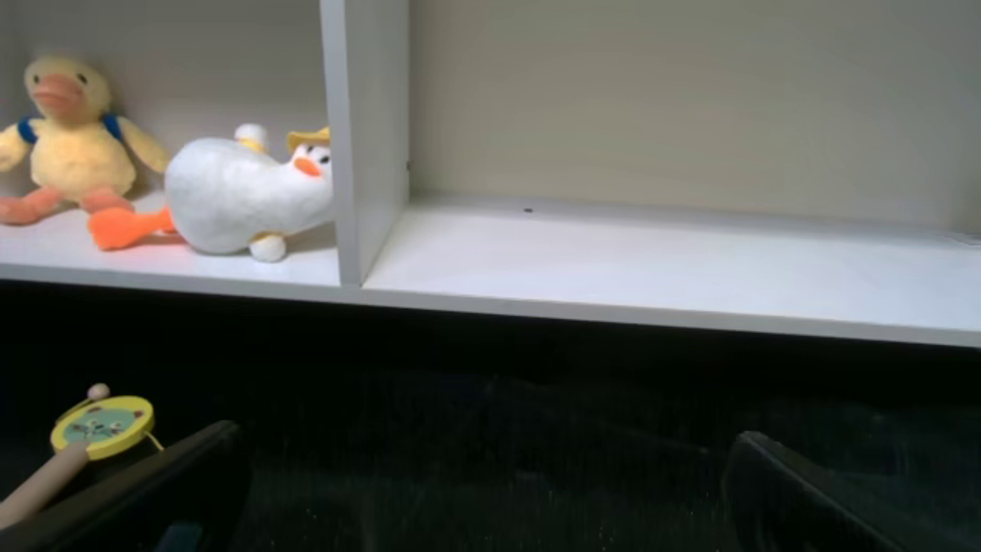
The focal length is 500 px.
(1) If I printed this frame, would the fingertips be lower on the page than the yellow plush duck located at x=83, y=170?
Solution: Yes.
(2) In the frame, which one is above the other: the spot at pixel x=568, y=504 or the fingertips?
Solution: The fingertips.
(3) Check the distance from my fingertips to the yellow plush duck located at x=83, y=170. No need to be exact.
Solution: ~0.43 metres.
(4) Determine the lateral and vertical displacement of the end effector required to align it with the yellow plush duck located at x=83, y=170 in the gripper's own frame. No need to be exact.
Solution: 0.31 metres to the left, 0.03 metres down.
